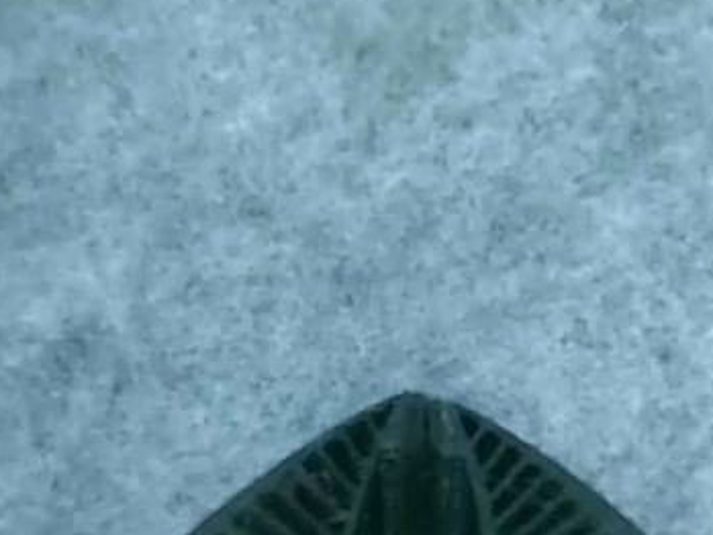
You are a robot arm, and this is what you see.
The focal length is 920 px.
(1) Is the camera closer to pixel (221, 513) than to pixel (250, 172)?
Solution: yes
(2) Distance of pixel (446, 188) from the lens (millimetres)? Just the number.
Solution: 116
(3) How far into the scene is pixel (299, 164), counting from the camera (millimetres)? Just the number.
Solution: 120
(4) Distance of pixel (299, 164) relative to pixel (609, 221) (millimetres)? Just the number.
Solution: 40
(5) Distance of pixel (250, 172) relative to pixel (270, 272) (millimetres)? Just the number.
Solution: 13
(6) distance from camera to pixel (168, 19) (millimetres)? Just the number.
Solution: 122
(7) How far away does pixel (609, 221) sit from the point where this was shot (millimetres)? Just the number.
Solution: 111
